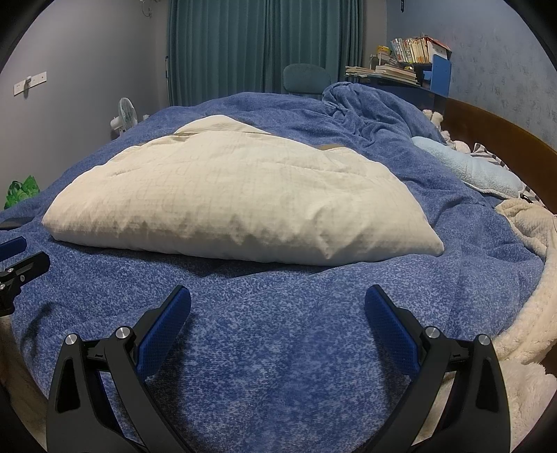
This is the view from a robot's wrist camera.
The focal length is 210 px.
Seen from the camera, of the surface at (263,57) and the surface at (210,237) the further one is the surface at (263,57).
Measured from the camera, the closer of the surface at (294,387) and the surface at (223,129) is the surface at (294,387).
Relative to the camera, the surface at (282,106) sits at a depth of 876 millimeters.
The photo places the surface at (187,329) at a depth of 108 millimeters.
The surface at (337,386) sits 80 millimeters from the camera.
